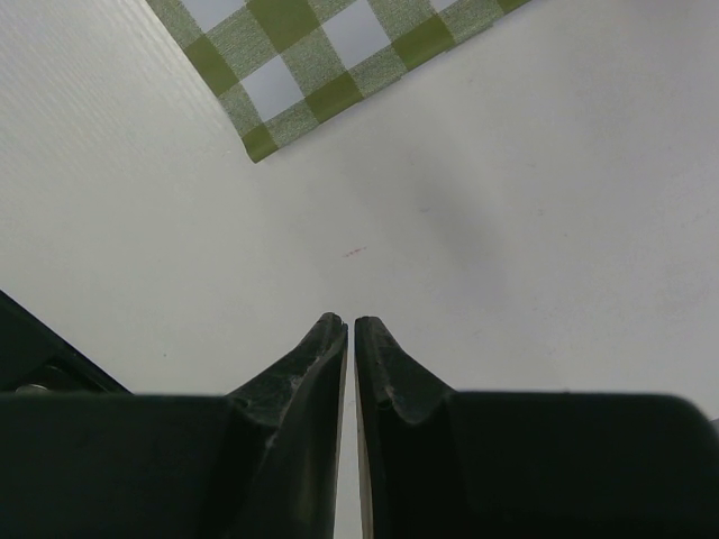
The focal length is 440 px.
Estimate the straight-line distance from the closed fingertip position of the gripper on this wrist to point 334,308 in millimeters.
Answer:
150

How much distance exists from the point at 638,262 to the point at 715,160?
71 mm

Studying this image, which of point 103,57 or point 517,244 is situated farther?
point 517,244

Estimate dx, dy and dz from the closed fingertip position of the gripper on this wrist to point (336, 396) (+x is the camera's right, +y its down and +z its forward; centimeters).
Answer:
(-0.3, 1.4, -3.8)

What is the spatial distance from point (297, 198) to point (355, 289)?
7.3 centimetres

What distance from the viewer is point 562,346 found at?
0.320 m

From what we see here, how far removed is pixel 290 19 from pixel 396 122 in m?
0.071

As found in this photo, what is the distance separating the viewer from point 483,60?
0.716 feet

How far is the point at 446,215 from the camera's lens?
0.862 ft

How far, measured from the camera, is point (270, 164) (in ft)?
0.803

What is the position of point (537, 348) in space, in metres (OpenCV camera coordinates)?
(0.132, 0.060, 0.321)

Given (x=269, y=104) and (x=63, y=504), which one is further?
(x=269, y=104)

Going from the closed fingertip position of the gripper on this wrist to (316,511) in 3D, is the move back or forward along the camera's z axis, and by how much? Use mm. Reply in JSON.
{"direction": "back", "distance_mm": 75}

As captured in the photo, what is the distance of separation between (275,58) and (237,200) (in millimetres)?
81

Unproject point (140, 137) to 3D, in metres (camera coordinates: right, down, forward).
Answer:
(-0.116, -0.069, 0.235)

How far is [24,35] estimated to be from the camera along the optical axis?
0.209m

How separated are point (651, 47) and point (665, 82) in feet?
0.069

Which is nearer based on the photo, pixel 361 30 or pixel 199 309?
pixel 361 30

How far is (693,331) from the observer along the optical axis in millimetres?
316

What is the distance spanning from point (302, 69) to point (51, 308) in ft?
0.765

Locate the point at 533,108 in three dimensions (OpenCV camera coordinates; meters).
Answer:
(0.093, -0.083, 0.231)

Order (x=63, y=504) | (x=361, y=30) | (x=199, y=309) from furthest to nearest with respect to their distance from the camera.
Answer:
(x=199, y=309)
(x=361, y=30)
(x=63, y=504)

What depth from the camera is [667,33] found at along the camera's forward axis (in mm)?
213

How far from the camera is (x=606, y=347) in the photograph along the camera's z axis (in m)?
0.322

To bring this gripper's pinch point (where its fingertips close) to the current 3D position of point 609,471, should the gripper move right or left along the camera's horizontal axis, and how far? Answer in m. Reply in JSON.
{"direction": "right", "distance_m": 0.020}

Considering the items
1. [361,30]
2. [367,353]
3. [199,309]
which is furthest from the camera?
[199,309]

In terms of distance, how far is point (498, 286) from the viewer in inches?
11.46
